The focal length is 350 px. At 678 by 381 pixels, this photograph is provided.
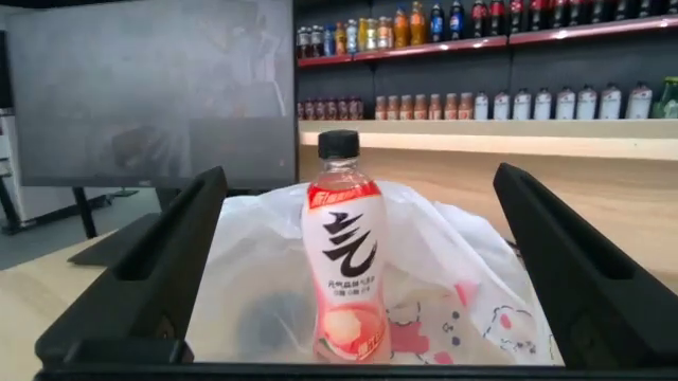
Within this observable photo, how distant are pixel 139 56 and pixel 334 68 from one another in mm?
1705

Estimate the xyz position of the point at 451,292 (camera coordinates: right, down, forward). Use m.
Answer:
(0.103, 0.091, 0.309)

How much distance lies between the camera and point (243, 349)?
293mm

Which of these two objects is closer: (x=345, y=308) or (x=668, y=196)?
(x=345, y=308)

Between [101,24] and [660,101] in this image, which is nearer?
[101,24]

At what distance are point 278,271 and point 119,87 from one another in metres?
0.442

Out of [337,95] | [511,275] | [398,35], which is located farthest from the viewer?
[337,95]

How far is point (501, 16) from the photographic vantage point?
1.522 meters

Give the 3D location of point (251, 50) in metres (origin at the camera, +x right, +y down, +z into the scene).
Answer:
(-0.115, -0.190, 0.464)

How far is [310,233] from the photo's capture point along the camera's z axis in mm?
187

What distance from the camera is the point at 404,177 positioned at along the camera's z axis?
0.527m

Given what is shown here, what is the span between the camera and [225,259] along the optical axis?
0.839ft

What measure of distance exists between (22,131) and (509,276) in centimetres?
76.8

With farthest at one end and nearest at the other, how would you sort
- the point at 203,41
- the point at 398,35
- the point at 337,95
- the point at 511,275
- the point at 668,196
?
the point at 337,95, the point at 398,35, the point at 203,41, the point at 668,196, the point at 511,275

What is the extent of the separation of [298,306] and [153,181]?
343 millimetres

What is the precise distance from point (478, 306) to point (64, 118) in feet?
2.207

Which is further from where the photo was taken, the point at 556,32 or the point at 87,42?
the point at 556,32

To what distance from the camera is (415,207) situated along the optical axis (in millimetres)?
303

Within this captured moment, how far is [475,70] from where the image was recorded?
1.876m

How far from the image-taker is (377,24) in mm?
1812

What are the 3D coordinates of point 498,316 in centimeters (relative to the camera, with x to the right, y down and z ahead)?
(13.2, 10.4, 28.2)

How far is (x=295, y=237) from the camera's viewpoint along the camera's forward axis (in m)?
0.278

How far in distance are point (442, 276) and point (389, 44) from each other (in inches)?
68.19
